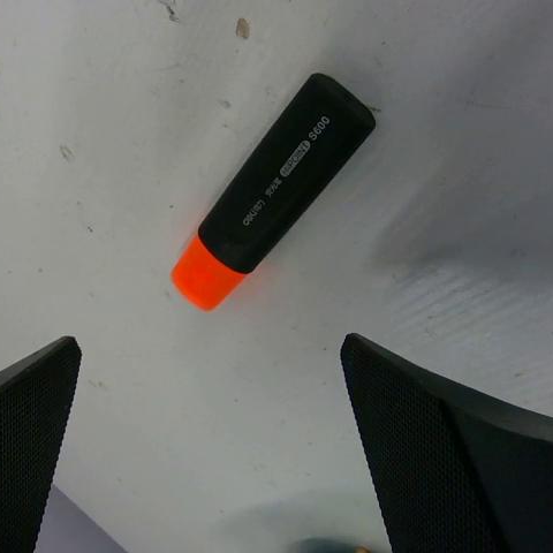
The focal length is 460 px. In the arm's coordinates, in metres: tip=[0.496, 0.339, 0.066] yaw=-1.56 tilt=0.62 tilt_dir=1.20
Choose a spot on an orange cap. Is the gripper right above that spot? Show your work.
Orange cap: pixel (199, 275)
Spot straight below the gripper: (280, 265)
Gap right in the image ~ -0.026 m
Gap up in the image ~ -0.005 m
Image right, in the arm's axes = (cos(yaw), sin(yaw)) = (cos(-1.56), sin(-1.56)) = (0.011, -1.000)
Image up, in the arm's axes = (-sin(yaw), cos(yaw)) = (1.000, 0.011)
Move = gap right * image right + gap up * image up = -0.026 * (0.011, -1.000) + (-0.005) * (1.000, 0.011) = (-0.005, 0.026) m
New position = tip + move = (0.496, 0.339) + (-0.005, 0.026) = (0.491, 0.365) m
Length of the move = sqrt((-0.005)**2 + 0.026**2) = 0.026 m
Lined up (within 0.02 m)? 0.026 >= 0.02, so no
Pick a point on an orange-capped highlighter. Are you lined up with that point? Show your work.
Orange-capped highlighter: pixel (325, 123)
Spot straight below the gripper: (280, 265)
Gap right in the image ~ 0.015 m
Gap up in the image ~ 0.062 m
Image right, in the arm's axes = (cos(yaw), sin(yaw)) = (cos(-1.56), sin(-1.56)) = (0.011, -1.000)
Image up, in the arm's axes = (-sin(yaw), cos(yaw)) = (1.000, 0.011)
Move = gap right * image right + gap up * image up = 0.015 * (0.011, -1.000) + 0.062 * (1.000, 0.011) = (0.062, -0.014) m
New position = tip + move = (0.496, 0.339) + (0.062, -0.014) = (0.558, 0.325) m
Length of the move = sqrt(0.062**2 + (-0.014)**2) = 0.064 m
Lined up (within 0.02 m)? 0.064 >= 0.02, so no
